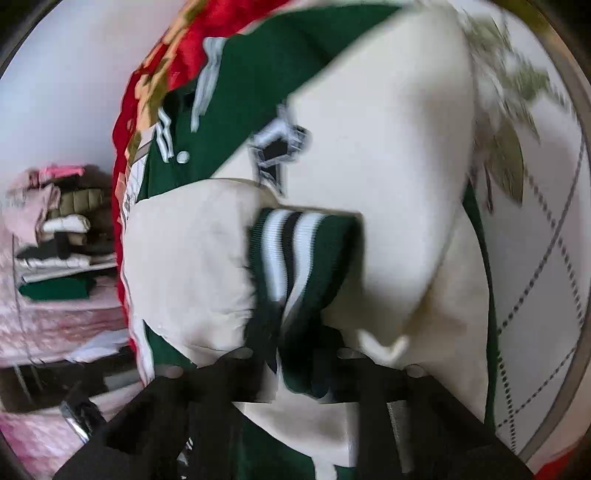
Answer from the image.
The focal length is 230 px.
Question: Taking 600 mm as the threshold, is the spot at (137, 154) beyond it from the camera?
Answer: no

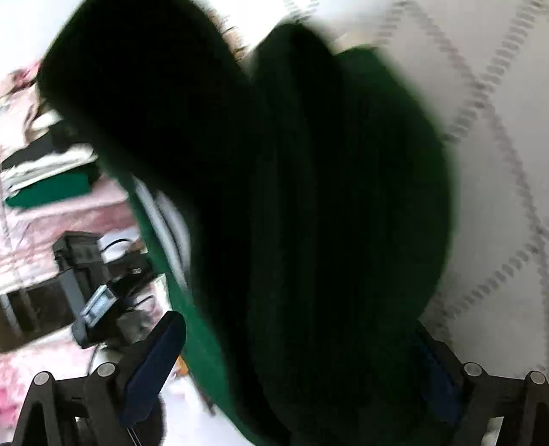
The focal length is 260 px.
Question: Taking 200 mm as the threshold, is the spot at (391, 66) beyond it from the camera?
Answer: no

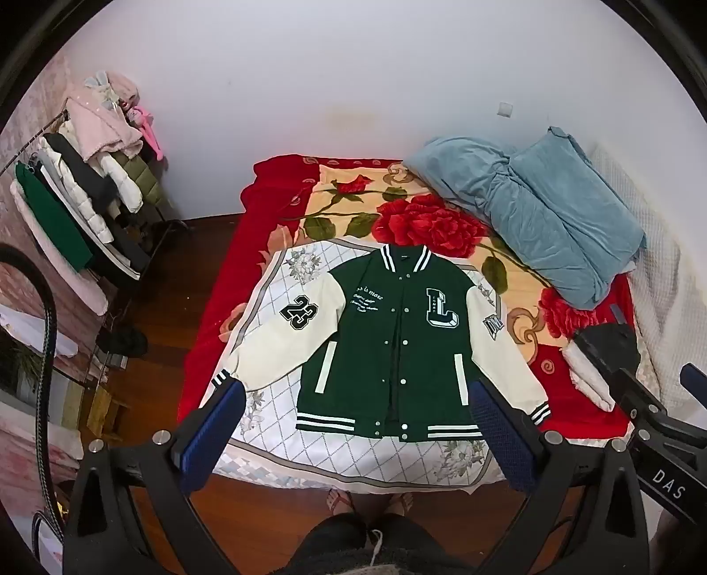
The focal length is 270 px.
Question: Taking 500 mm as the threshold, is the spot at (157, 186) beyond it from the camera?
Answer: yes

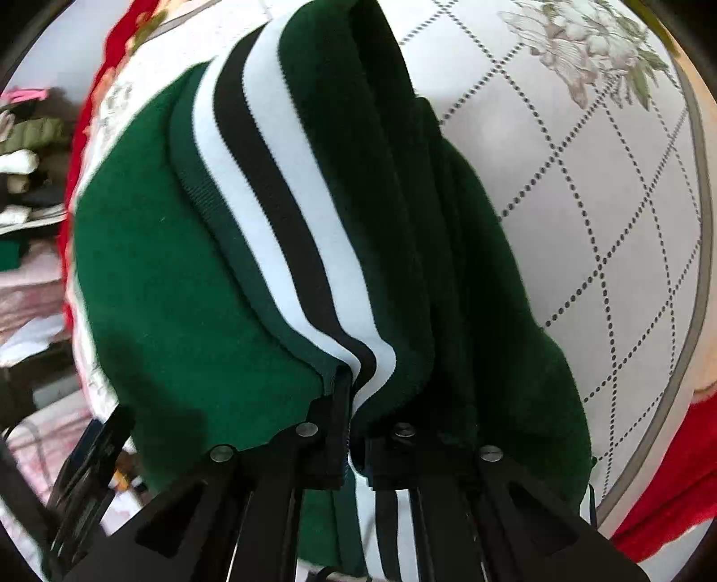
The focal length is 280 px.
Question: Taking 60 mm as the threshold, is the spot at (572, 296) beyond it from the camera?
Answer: yes

